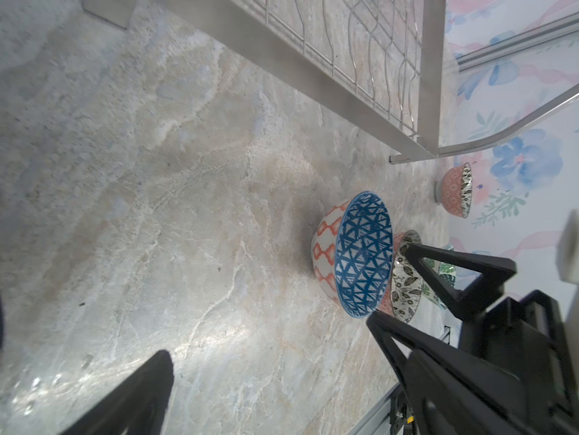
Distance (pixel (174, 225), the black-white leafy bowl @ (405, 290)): 13.2 inches.
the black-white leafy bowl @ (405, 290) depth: 14.3 inches.
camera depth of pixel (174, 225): 6.6 inches.
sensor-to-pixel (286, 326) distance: 9.6 inches.
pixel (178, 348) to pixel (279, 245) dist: 4.4 inches.
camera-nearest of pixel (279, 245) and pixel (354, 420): Pixel (279, 245).
